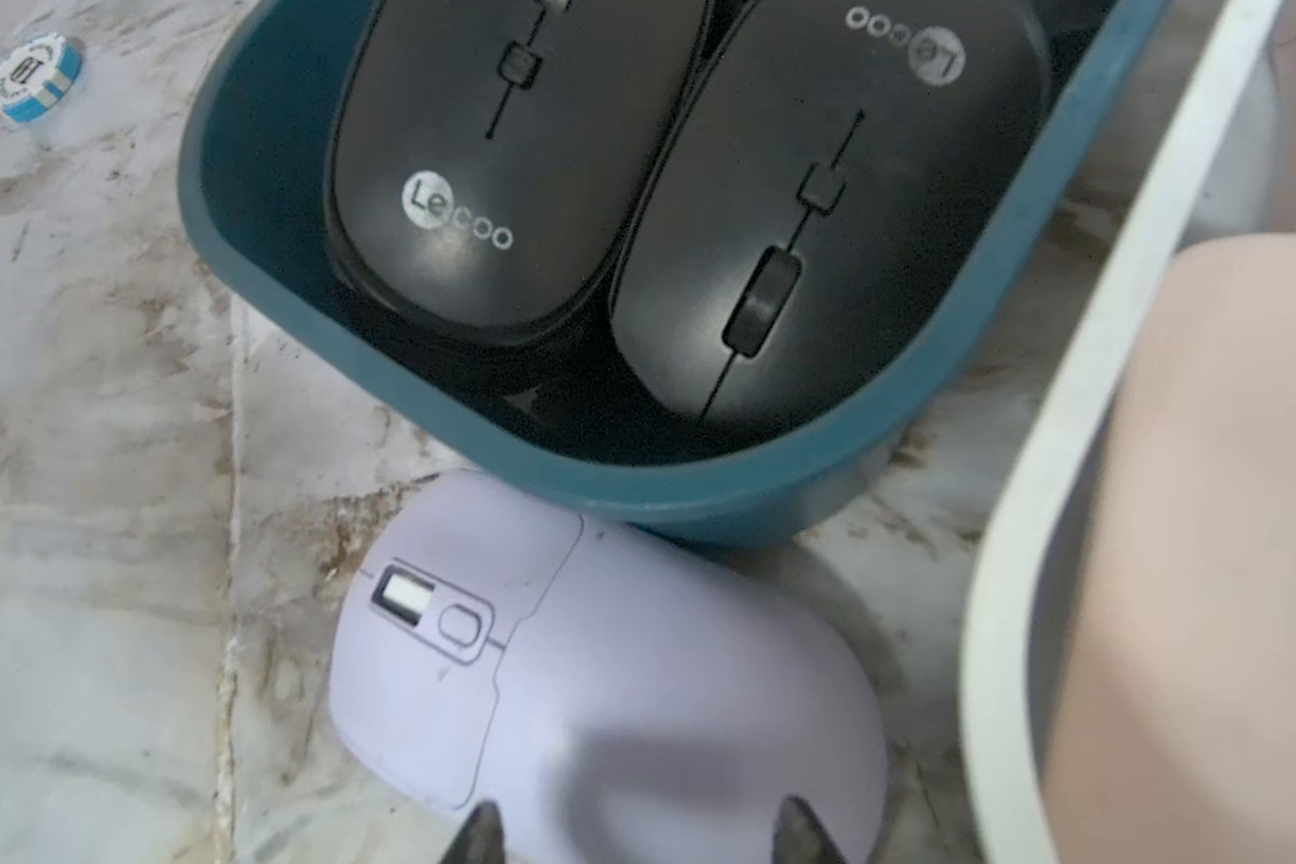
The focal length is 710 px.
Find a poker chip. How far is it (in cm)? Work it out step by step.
Position in the image: (37, 74)
Opposite edges: (5, 116), (65, 36)
Apparent size = sqrt((65 - 5)**2 + (116 - 36)**2) = 100 px
Real size ~ 4.0 cm
Depth = focal length * real size / apparent size = 710 * 4.0 / 100 = 28.4 cm
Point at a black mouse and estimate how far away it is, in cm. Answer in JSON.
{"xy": [871, 97], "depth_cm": 11.6}
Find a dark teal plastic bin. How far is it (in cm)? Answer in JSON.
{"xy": [751, 498], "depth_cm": 8.8}
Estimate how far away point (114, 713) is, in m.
0.178
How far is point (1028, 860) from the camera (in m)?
0.067
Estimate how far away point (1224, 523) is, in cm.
9.8
